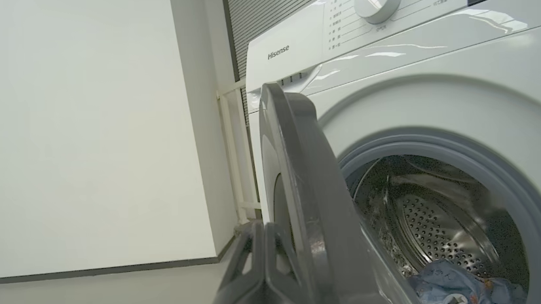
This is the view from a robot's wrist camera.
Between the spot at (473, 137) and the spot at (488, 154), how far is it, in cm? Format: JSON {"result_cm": 2.0}
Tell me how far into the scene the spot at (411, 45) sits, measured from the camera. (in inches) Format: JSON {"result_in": 12.8}
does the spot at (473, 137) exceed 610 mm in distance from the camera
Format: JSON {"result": false}
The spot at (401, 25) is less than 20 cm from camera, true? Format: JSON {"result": false}
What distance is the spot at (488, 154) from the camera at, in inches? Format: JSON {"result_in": 12.2}
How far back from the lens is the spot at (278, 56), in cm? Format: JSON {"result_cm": 44.5}
